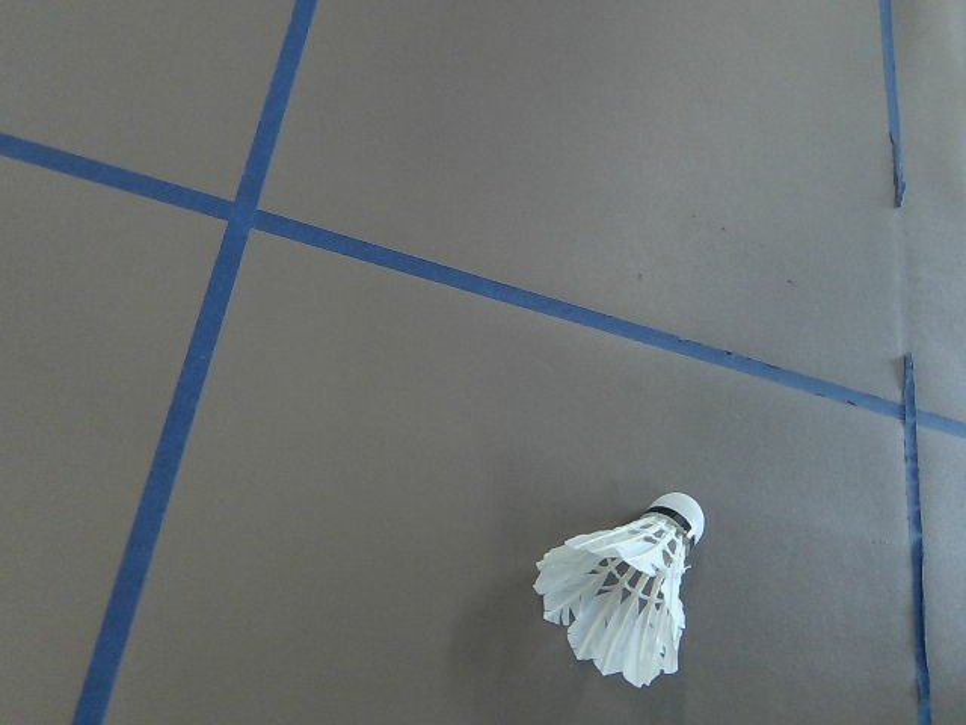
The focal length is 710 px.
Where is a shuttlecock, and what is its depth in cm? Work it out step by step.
Position in the image: (609, 585)
Edge pixels: (608, 531), (673, 670)
Span in the image = √((673 - 608)² + (670 - 531)²) = 153 px
Actual span ≈ 6.3 cm
Depth = focal length × actual span / span in the image = 710 × 6.3 / 153 = 29.2 cm
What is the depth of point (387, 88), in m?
0.370
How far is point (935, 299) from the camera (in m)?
0.473
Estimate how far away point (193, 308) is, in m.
0.307
